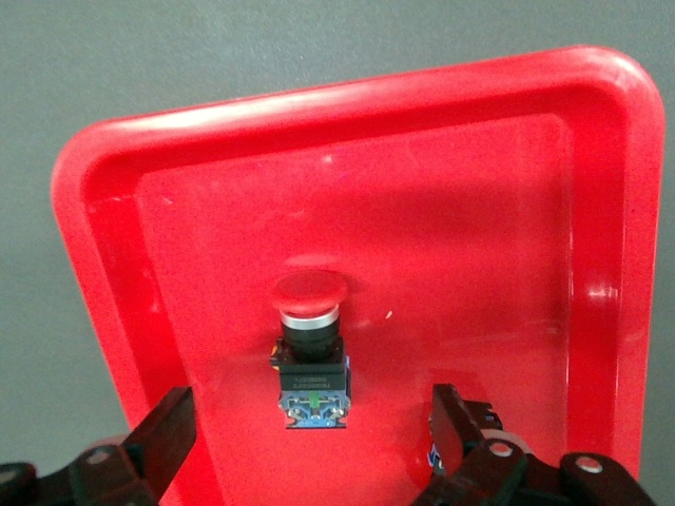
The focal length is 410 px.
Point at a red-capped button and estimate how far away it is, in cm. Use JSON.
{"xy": [306, 294], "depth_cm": 19.3}
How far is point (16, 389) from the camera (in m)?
0.245
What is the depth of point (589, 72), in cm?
16.3
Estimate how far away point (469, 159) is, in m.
0.199
